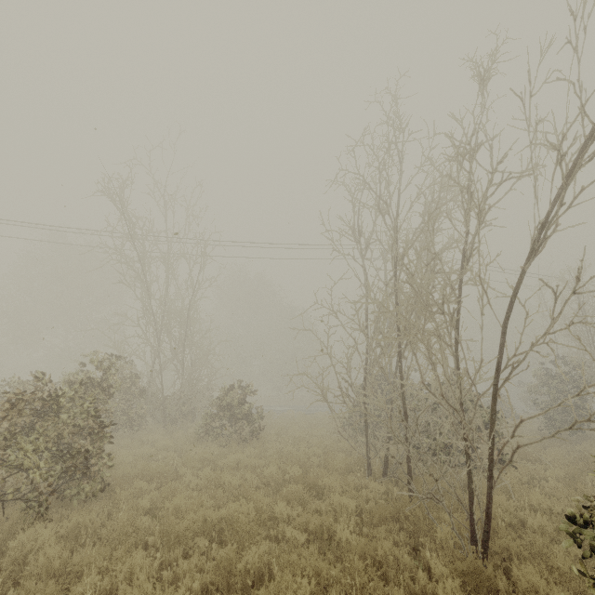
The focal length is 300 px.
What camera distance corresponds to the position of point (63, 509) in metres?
6.45

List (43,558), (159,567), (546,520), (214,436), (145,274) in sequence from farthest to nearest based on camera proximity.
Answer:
(145,274)
(214,436)
(546,520)
(159,567)
(43,558)

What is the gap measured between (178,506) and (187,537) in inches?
51.0

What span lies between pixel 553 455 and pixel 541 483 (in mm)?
2758

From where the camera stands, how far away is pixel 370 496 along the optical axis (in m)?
7.48

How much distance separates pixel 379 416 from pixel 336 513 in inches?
338

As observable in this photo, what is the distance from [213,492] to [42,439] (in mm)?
3739

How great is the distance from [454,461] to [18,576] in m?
7.98

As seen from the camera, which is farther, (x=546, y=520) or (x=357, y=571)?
(x=546, y=520)

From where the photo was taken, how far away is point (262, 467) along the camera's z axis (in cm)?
991

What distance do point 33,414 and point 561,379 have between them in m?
21.0

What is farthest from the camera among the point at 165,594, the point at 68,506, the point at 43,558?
the point at 68,506

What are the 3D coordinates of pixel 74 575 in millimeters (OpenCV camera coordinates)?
(-3324, 4157, 4441)

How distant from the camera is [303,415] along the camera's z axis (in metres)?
21.5

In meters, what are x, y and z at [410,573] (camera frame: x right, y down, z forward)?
(1.83, 4.47, 4.82)

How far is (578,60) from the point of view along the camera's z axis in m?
4.17

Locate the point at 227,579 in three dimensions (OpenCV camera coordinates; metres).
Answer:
(-1.04, 4.20, 4.43)

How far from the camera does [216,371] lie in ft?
59.4

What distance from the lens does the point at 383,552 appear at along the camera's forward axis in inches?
186

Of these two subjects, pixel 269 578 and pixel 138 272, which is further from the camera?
pixel 138 272

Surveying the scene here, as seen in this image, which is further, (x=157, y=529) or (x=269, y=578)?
(x=157, y=529)

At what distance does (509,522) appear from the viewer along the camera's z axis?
6.38m
